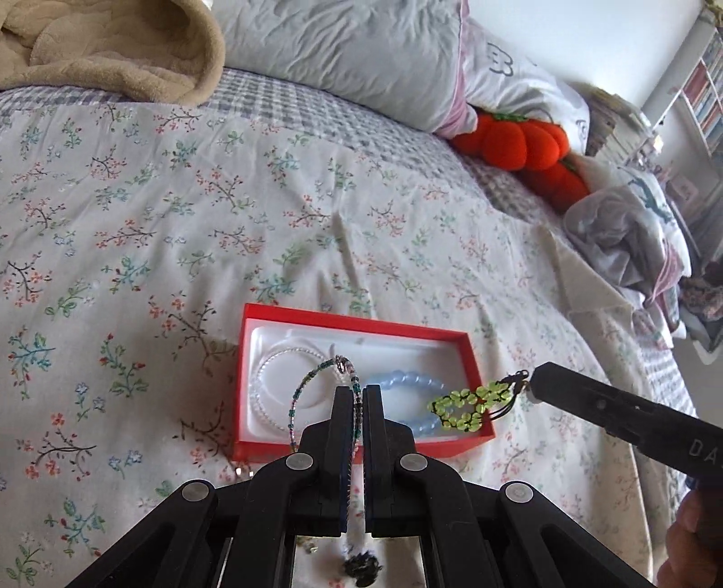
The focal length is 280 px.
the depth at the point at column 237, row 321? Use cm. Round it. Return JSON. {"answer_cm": 26}
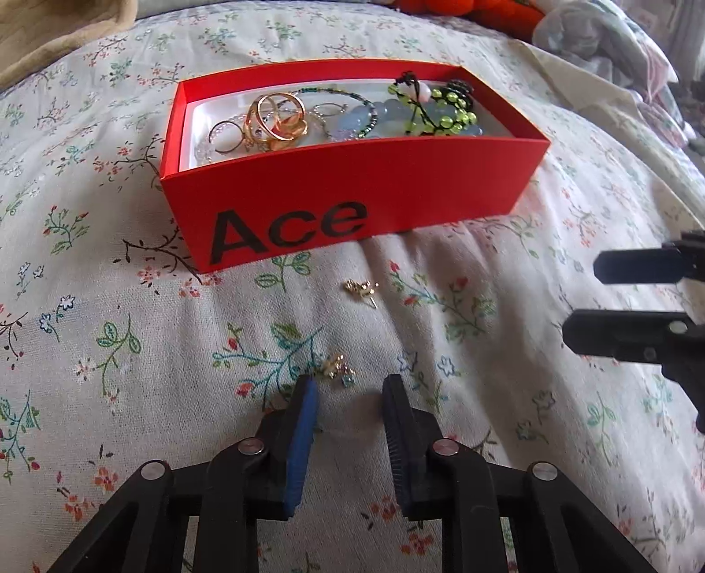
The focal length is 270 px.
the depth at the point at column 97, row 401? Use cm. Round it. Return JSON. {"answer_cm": 9}
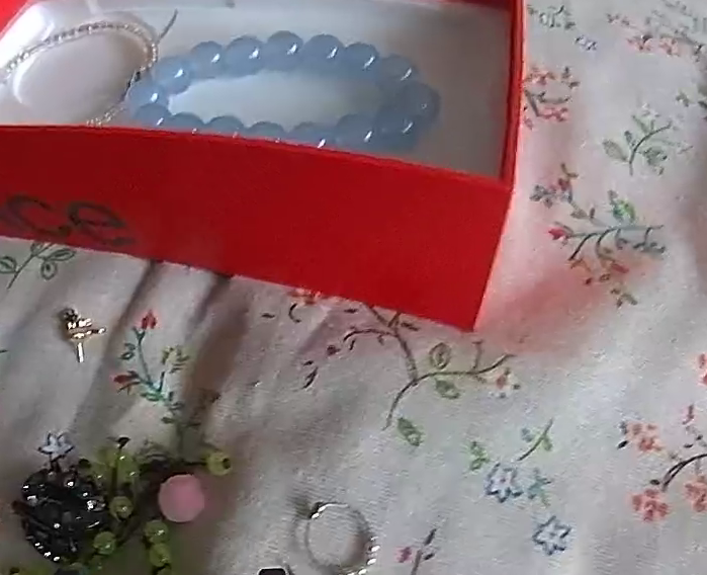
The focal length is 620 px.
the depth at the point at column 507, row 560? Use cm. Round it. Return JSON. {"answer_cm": 14}
